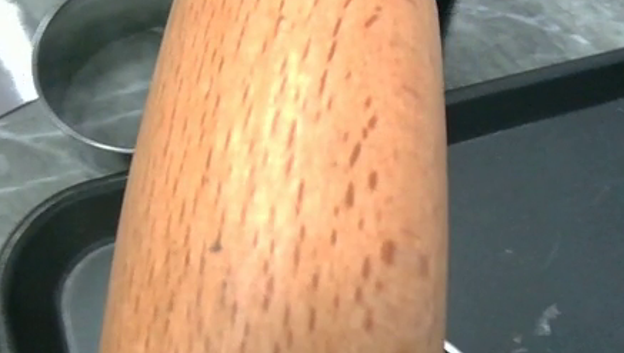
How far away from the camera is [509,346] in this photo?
0.235m

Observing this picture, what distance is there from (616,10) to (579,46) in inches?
1.31

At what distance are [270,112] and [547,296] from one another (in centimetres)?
22.4

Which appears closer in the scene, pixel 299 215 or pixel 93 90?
pixel 299 215

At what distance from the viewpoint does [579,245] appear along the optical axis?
0.255m

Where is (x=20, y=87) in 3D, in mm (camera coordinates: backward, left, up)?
(-268, 122, 37)

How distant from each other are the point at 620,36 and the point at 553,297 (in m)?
0.143

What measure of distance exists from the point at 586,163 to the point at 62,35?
0.745ft

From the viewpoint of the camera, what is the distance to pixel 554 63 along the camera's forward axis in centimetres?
29.4

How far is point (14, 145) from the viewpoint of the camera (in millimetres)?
257

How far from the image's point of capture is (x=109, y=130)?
263 millimetres

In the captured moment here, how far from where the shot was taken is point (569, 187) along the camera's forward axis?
266 mm

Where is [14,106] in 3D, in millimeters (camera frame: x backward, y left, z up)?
(-264, 122, 28)

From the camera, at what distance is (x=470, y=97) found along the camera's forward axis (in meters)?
0.256

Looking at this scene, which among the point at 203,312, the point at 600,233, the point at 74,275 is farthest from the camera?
the point at 600,233

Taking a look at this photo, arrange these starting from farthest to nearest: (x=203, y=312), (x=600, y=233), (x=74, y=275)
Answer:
(x=600, y=233)
(x=74, y=275)
(x=203, y=312)

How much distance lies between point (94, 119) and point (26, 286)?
78 mm

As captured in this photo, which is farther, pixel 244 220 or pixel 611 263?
pixel 611 263

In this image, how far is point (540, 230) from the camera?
0.842ft

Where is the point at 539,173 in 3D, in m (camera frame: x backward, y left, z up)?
(-0.268, -0.100, 0.001)

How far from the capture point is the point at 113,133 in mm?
262

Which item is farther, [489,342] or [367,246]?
[489,342]

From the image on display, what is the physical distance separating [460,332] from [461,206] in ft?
0.175
